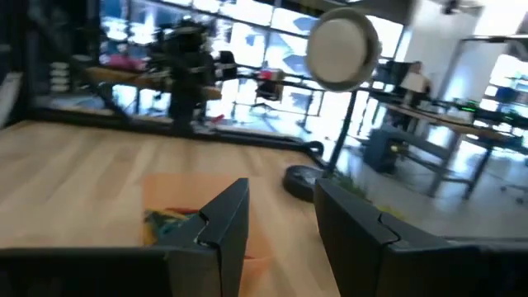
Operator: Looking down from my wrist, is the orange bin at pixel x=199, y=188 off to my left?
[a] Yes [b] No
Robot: a
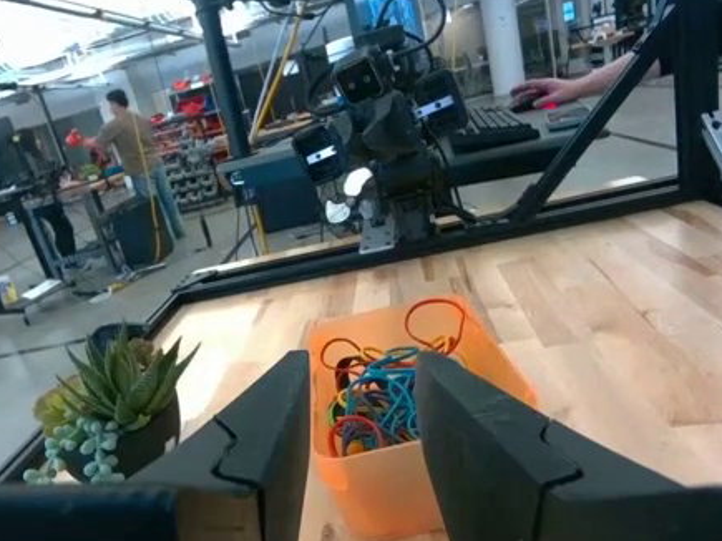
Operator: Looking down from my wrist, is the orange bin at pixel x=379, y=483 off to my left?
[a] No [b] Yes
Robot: a
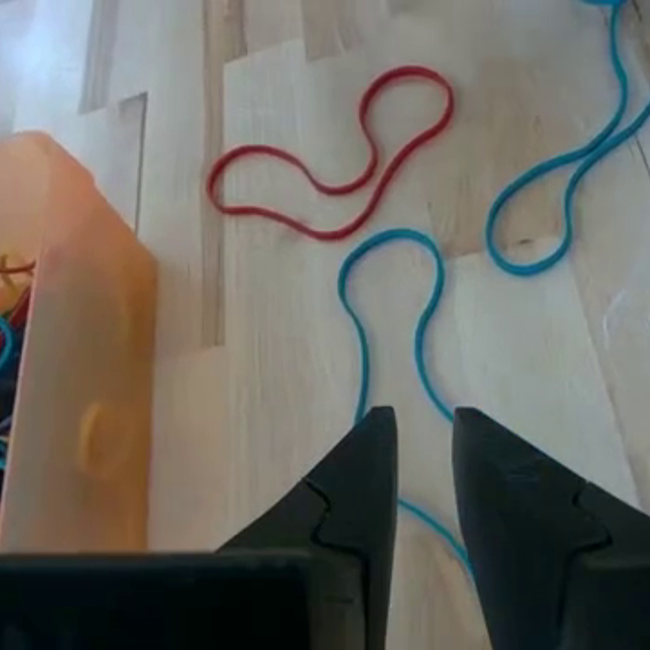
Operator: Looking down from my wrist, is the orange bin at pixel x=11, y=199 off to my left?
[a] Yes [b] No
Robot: a
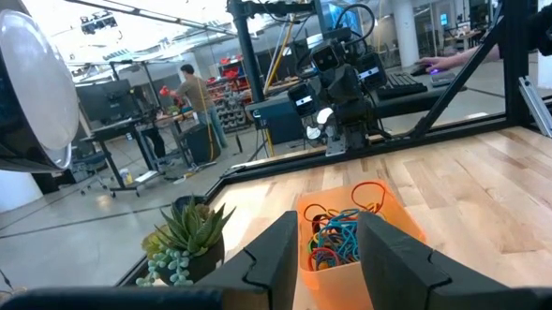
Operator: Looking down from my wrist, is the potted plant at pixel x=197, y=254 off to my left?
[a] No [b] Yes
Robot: b
